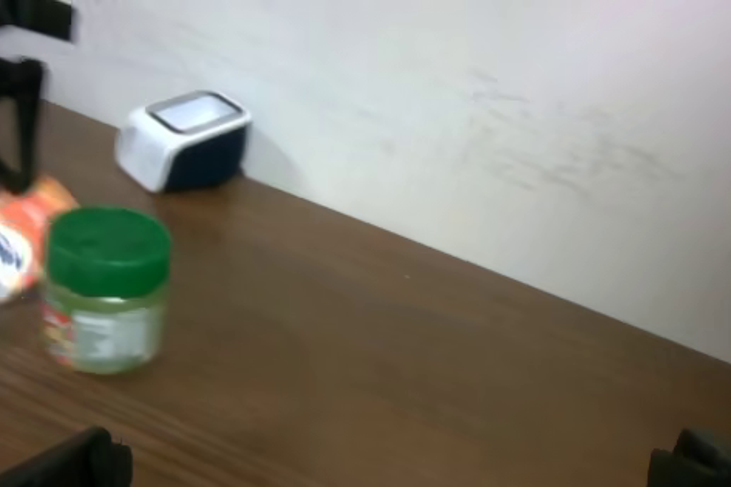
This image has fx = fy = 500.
* **the jar at pixel (107,286) offset from gripper (L/R):** Left by 13.9 cm
* **depth reading for the jar at pixel (107,286):** 26.9 cm
